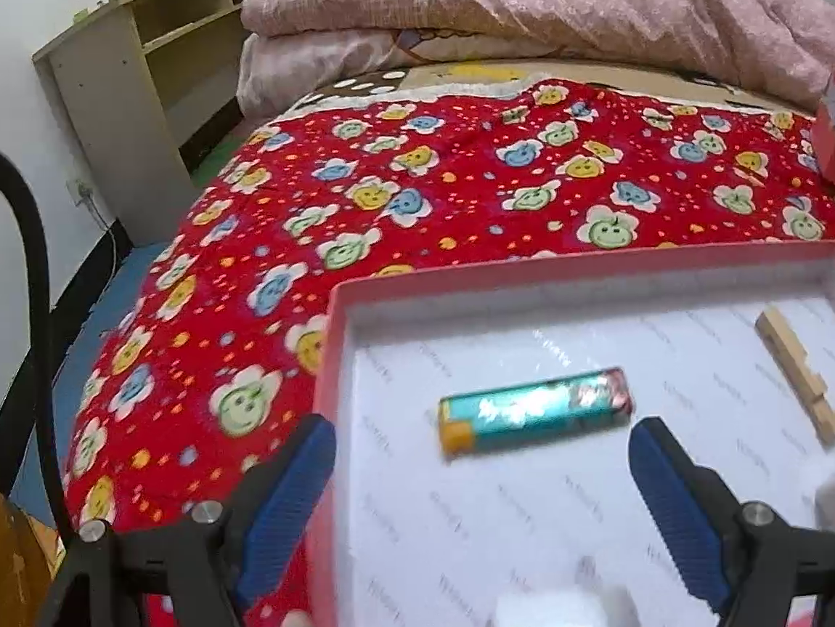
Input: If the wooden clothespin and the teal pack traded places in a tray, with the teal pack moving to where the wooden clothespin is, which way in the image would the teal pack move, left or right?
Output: Right
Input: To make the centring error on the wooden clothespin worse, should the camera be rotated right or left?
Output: Left
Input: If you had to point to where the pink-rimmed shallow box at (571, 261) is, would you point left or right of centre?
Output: Right
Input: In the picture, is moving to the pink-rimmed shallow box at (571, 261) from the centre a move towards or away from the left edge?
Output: Away from
